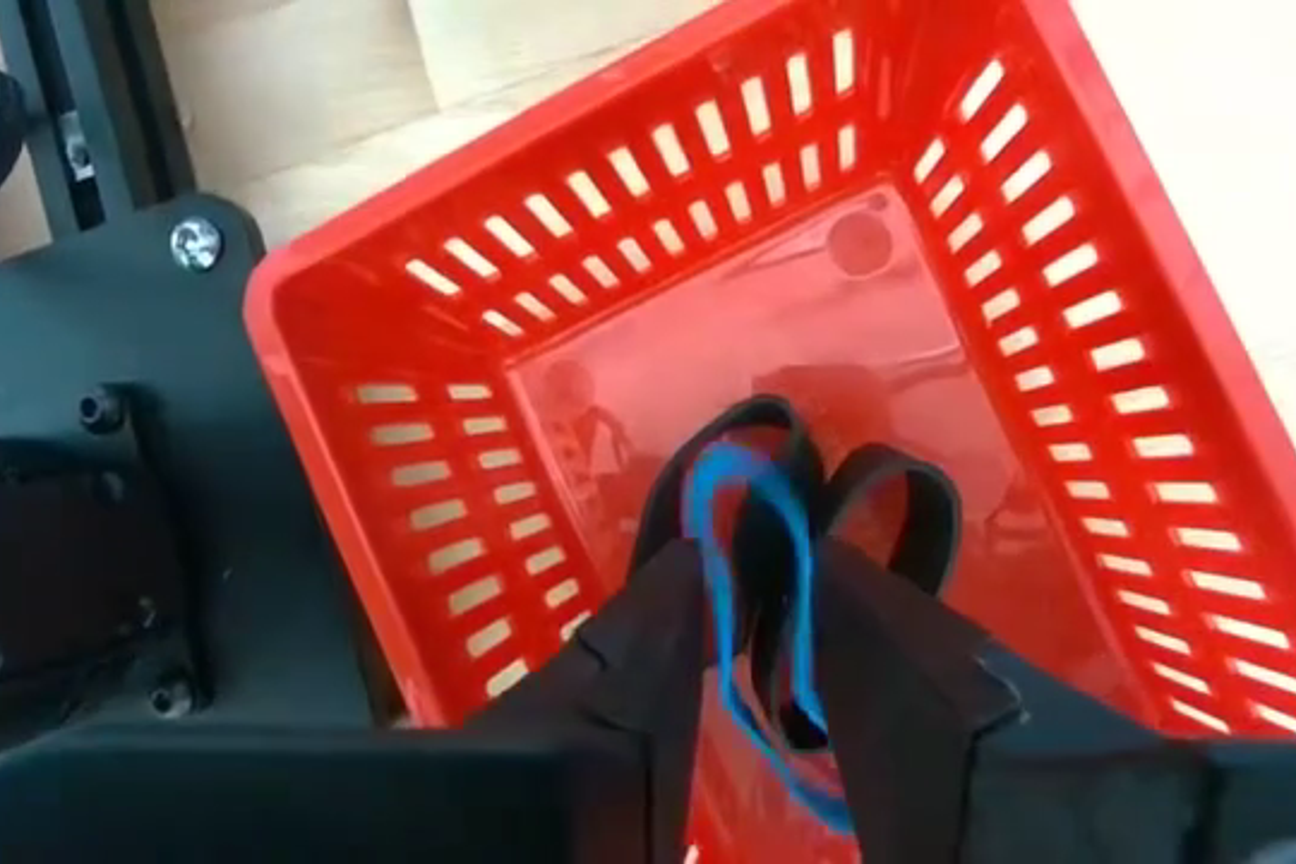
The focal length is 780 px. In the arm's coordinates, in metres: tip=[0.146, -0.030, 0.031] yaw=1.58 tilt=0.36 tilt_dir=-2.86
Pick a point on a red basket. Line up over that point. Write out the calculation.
Red basket: pixel (831, 214)
Spot straight below the gripper: (754, 556)
Offset right in the picture ≈ 0.016 m
Offset up in the picture ≈ 0.063 m
Picture right, in the arm's axes = (cos(yaw), sin(yaw)) = (cos(1.58), sin(1.58)) = (-0.009, 1.000)
Picture up, in the arm's axes = (-sin(yaw), cos(yaw)) = (-1.000, -0.009)
Move = offset right × picture right + offset up × picture up = 0.016 × (-0.009, 1.000) + 0.063 × (-1.000, -0.009) = (-0.063, 0.015) m
Goal = tip + move = (0.146, -0.030) + (-0.063, 0.015) = (0.083, -0.015) m
Length of the move = √((-0.063)² + 0.015²) = 0.065 m
Lined up to begin with (within 0.02 m)? 0.065 ≥ 0.02, so no
